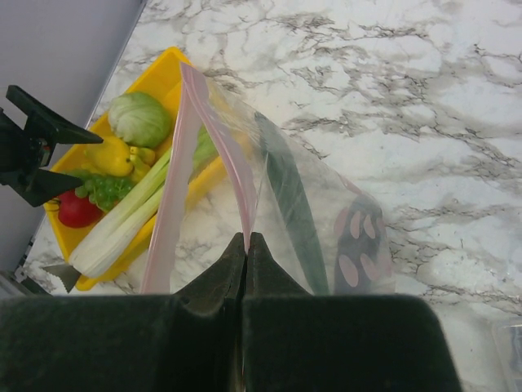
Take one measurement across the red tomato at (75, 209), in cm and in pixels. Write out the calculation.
Real size ≈ 6.4 cm
Edge pixels: (63, 224), (87, 197)
Apparent size = sqrt((87 - 63)^2 + (224 - 197)^2) = 36 px
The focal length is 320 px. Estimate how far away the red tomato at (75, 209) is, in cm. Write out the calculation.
Depth = focal length * real size / apparent size = 320 * 6.4 / 36 = 56.9 cm
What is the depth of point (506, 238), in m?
0.367
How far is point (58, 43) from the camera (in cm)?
62.7
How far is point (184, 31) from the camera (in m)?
0.633
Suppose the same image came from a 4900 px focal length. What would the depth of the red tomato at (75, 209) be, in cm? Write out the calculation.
Depth = focal length * real size / apparent size = 4900 * 6.4 / 36 = 871.1 cm
